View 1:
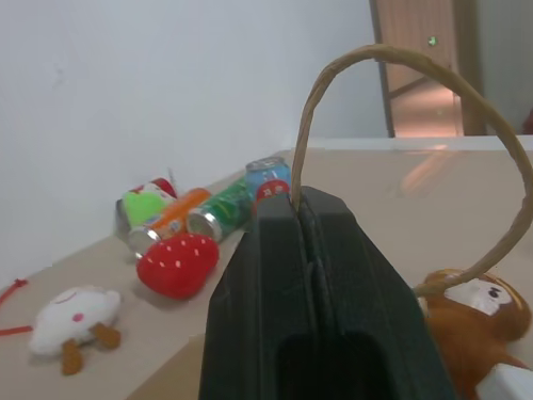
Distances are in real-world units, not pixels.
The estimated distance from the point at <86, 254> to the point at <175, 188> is 20.3 cm.
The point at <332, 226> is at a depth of 7.4 cm.
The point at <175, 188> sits 78.6 cm from the camera.
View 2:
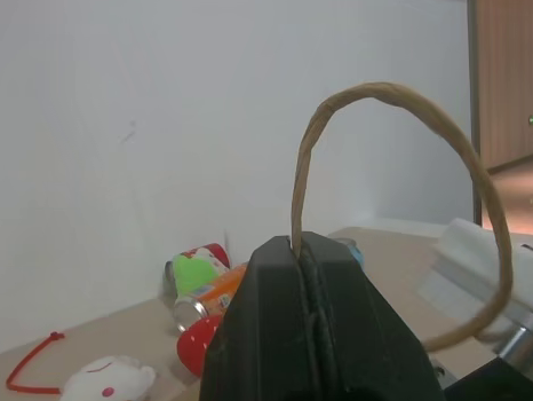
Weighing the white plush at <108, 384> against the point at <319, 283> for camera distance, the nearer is the point at <319, 283>.
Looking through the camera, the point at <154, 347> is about 53.2 cm away.
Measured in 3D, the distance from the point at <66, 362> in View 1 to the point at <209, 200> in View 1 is 27.0 cm.
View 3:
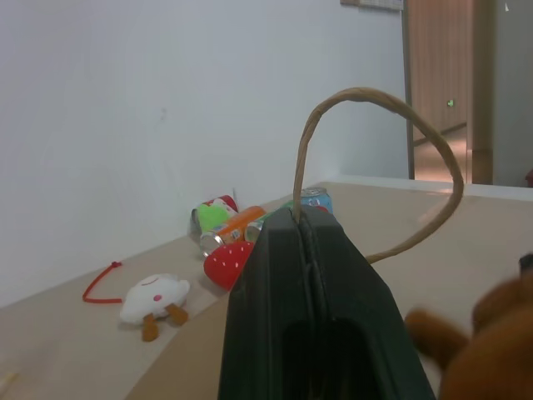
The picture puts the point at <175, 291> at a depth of 42.5 cm.
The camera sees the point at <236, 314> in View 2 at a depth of 7.0 cm.
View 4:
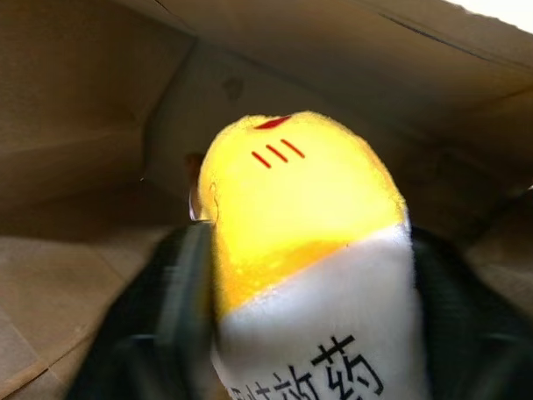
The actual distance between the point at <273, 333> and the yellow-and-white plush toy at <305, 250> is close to 1.8 cm.
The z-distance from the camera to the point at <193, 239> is 8.0 cm.
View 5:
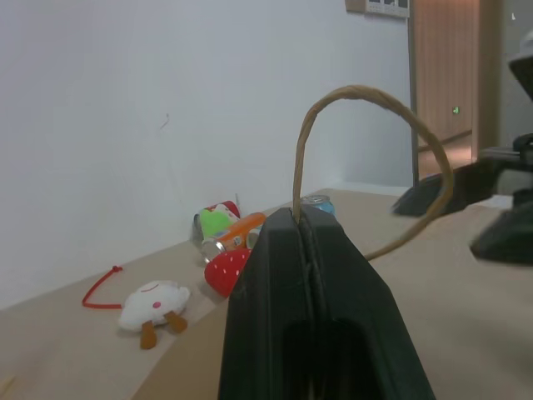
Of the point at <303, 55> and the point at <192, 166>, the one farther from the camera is the point at <303, 55>.
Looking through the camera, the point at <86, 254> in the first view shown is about 65.1 cm away.
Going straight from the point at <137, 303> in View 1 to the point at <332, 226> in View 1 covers 44.3 cm.
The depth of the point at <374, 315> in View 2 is 6.6 cm.
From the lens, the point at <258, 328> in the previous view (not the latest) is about 7.3 cm away.
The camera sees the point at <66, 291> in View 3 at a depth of 55.1 cm.
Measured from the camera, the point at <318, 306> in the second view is 6.8 cm away.
